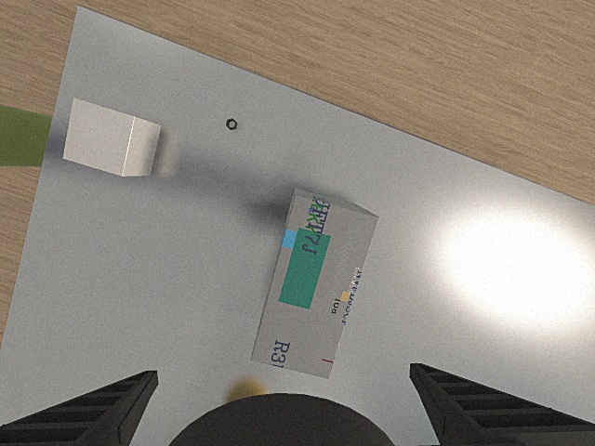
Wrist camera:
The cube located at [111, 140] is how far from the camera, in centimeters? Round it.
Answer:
Approx. 25 centimeters.
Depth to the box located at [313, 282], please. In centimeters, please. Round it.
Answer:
Approx. 23 centimeters.
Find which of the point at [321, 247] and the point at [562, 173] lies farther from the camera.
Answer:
The point at [562, 173].
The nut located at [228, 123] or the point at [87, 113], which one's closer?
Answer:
The point at [87, 113].
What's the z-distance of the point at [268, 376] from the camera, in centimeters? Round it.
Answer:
Approx. 35 centimeters.
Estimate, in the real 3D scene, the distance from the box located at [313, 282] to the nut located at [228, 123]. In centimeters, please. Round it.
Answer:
Approx. 18 centimeters.
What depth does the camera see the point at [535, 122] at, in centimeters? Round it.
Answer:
Approx. 113 centimeters.
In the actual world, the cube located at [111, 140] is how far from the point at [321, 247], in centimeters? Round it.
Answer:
Approx. 19 centimeters.
